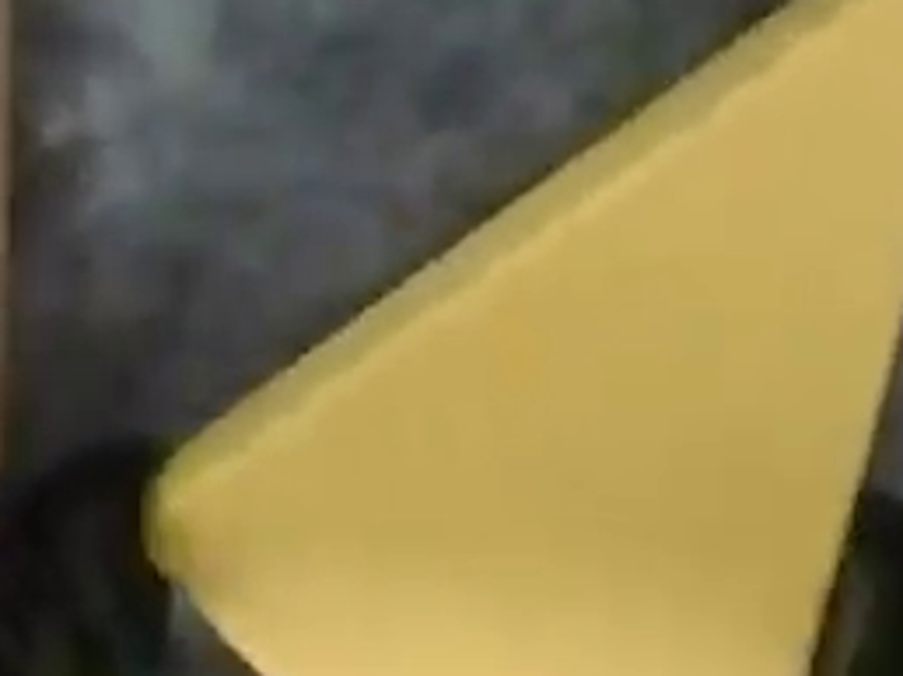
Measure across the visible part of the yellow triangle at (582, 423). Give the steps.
Actual span ≈ 4.0 cm
Edge pixels: (316, 354), (851, 493)
Span in pixels = √((851 − 316)² + (493 − 354)²) = 553 px
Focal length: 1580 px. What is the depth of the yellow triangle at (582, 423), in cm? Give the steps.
Distance = focal length × actual span ÷ span in pixels = 1580 × 4.0 ÷ 553 = 11.4 cm
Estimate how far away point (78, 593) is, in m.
0.111
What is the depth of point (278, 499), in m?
0.116
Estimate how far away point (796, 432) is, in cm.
11.2
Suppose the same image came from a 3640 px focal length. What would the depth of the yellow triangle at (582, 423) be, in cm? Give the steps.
Distance = focal length × actual span ÷ span in pixels = 3640 × 4.0 ÷ 553 = 26.3 cm
